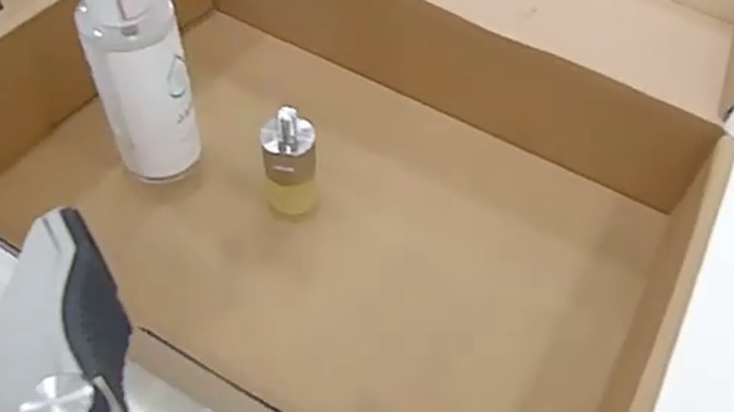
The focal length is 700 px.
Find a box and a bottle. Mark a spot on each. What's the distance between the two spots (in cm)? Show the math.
Box: pixel (664, 299), depth ≈ 27.7 cm
Bottle: pixel (136, 64), depth ≈ 30.0 cm
Offset in the image plane ≈ 24.2 cm
Depth offset = 30.0 - 27.7 = 2.3 cm
Distance = sqrt(offset in the image plane^2 + depth offset^2) = sqrt(24.2^2 + 2.3^2) = 24.3 cm
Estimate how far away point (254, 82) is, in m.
0.408
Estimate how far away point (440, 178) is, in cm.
38.0
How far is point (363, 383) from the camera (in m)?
0.301
